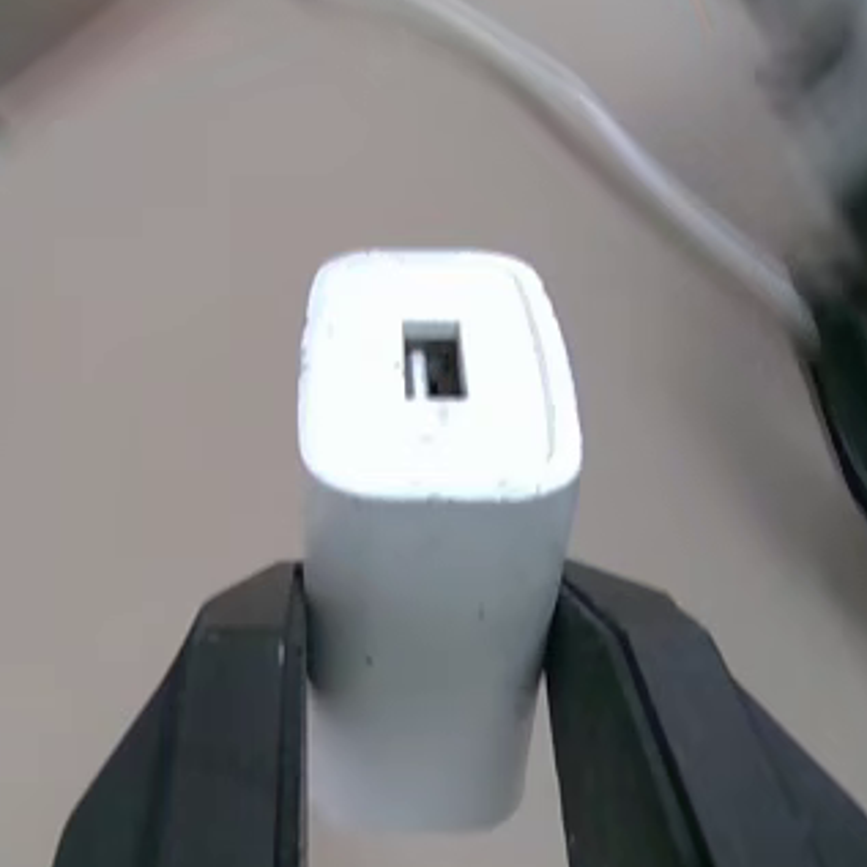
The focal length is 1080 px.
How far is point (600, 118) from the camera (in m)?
0.377
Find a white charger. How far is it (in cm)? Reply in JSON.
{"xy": [441, 447], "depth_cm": 8.6}
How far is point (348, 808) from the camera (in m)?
0.108
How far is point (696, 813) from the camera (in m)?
0.065
